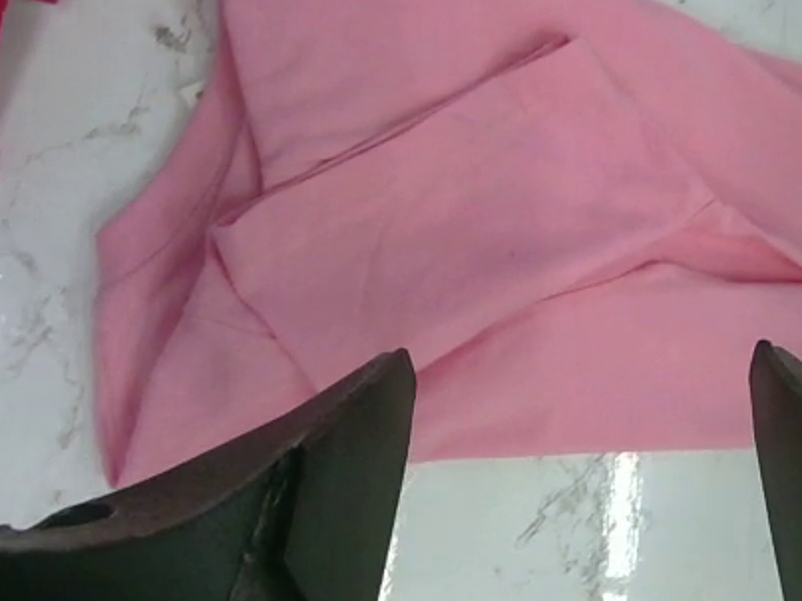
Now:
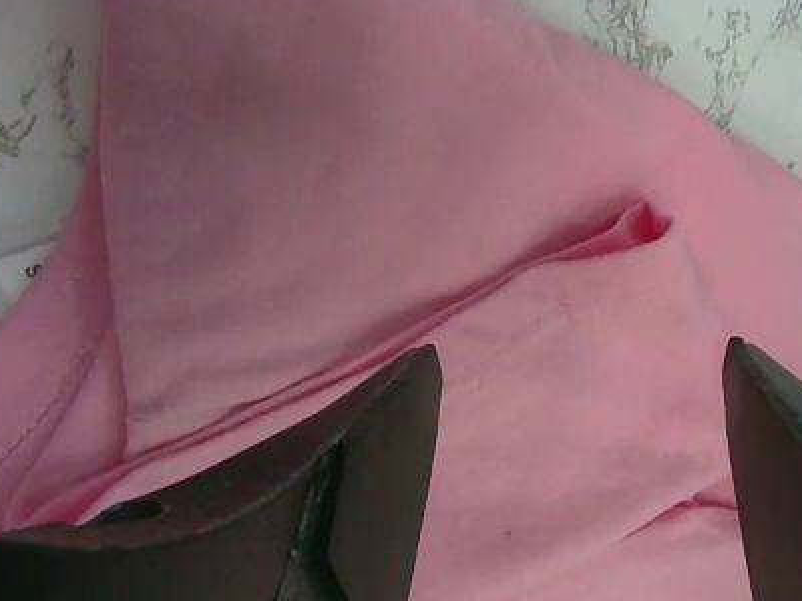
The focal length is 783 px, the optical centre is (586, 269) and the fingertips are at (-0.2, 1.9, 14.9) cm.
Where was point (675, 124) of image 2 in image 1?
out of view
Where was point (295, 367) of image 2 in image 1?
[351, 137]
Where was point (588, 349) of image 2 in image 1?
[546, 133]
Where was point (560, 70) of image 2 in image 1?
out of view
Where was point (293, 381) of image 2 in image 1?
[351, 145]
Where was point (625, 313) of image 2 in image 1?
[568, 109]
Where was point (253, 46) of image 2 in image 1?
out of view
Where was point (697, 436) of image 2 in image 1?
[646, 200]
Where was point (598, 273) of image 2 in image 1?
[540, 83]
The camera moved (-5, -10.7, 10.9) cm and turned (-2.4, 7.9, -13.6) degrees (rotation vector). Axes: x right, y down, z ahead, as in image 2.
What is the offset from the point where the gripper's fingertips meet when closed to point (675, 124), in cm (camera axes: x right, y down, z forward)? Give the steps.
Same point in image 1: out of view, so can't triangulate
Depth by eye ≈ 23.4 cm
Right of the camera = (x - centre x) * depth / focal length = (675 - 586) * 23.4 / 783 = 2.7 cm
Down from the camera = (y - centre y) * depth / focal length = (124 - 269) * 23.4 / 783 = -4.3 cm
From the fingertips = (right, down, depth) - fingertips = (2.7, -4.3, 23.4) - (-0.2, 1.9, 14.9) = (2.9, -6.2, 8.5) cm
Is that point where the fingertips would close? no
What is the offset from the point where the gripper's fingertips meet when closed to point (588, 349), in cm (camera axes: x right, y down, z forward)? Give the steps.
Same point in image 1: (546, 133)
Lens distortion: small
Without the rotation = (546, 133) rotated by (2.4, -7.9, 13.6) degrees = (475, 78)
Shift in y = 78 - 349 = -271 px
Pixels from centre = 78 - 269 = -191 px
Depth = (focal length * move down - pixels from centre * move ahead) / shift = (783 * (-10.7) - (-191) * 10.9) / (-271) = (-8378.1 - (-2081.9)) / (-271) = -6296.2 / (-271) = 23.2 cm
Right of the camera = (x - centre x) * depth / focal length = (588 - 586) * 23.2 / 783 = 0.1 cm
Down from the camera = (y - centre y) * depth / focal length = (349 - 269) * 23.2 / 783 = 2.4 cm
From the fingertips = (right, down, depth) - fingertips = (0.1, 2.4, 23.2) - (-0.2, 1.9, 14.9) = (0.3, 0.5, 8.3) cm
Is that point where the fingertips would close? no
